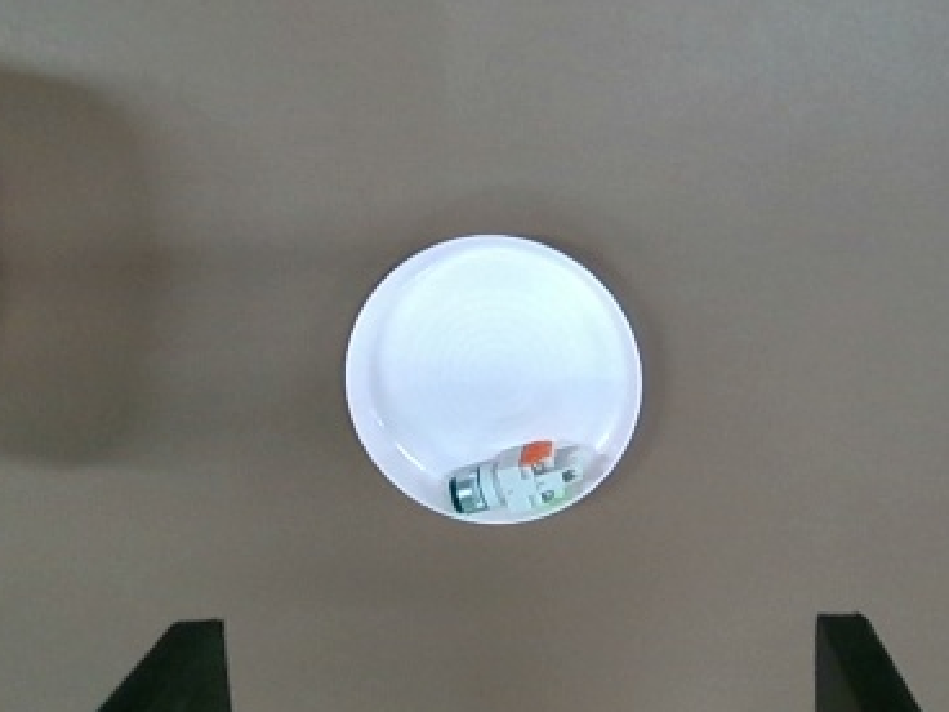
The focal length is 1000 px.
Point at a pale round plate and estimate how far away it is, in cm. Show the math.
Pixel: (488, 346)
Edges: (346, 379), (640, 379)
Apparent span = 640 - 346 = 294 px
True span ≈ 18.4 cm
Distance from the camera = focal length · true span / apparent span = 1000 · 18.4 / 294 = 62.6 cm
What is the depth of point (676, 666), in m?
0.660
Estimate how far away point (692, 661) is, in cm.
65.9
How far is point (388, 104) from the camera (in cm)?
61.3
